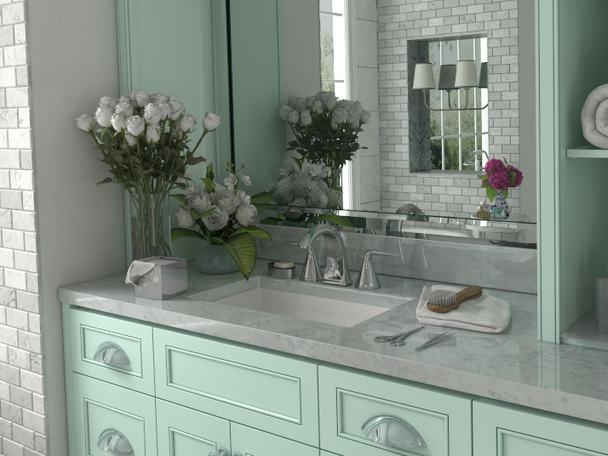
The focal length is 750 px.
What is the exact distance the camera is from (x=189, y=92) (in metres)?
2.82

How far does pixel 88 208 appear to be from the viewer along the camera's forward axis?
2573 mm

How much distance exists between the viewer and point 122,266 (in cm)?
271

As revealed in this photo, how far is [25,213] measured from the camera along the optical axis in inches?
96.1

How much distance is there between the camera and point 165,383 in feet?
7.35

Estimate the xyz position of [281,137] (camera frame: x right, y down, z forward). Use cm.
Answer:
(-8, -34, 277)

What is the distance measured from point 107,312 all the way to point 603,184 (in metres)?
1.53

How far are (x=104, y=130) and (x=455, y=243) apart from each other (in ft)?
3.80

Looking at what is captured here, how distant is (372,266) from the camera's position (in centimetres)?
239

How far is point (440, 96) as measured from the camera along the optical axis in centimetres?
236

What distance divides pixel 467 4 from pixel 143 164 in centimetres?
115

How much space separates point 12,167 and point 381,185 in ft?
4.01

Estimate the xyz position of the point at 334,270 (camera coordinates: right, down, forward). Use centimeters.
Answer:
(10, 13, 246)

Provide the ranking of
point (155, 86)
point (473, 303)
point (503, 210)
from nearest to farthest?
point (473, 303)
point (503, 210)
point (155, 86)

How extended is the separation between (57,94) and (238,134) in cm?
73

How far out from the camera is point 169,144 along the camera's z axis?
95.3 inches

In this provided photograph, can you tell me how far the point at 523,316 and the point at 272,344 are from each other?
2.19ft

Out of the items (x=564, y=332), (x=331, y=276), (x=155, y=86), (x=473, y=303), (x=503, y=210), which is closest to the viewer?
(x=564, y=332)

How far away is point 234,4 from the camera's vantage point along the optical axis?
2.82 m

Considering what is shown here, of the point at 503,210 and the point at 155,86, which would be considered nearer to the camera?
the point at 503,210

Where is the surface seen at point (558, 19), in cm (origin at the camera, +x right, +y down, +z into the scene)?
(58, -47, 169)

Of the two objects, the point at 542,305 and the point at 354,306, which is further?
the point at 354,306

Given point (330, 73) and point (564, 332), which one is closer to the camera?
point (564, 332)
